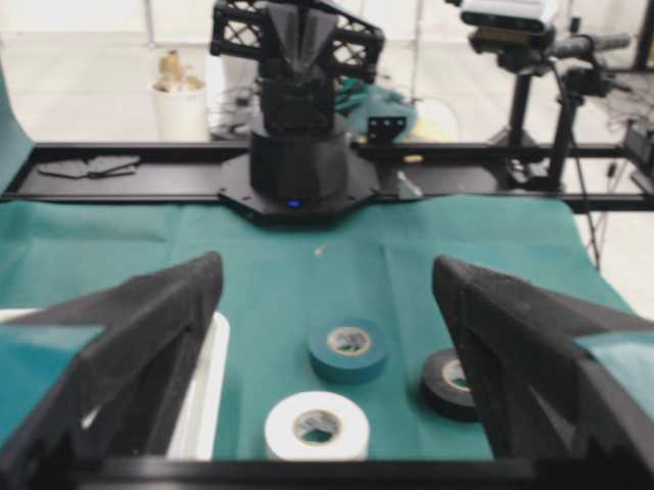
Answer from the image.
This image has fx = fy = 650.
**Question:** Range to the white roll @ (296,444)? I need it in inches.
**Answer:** 18.4 in.

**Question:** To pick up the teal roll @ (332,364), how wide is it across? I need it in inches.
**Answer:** 2.7 in.

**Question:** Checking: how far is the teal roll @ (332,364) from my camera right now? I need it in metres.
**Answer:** 0.543 m.

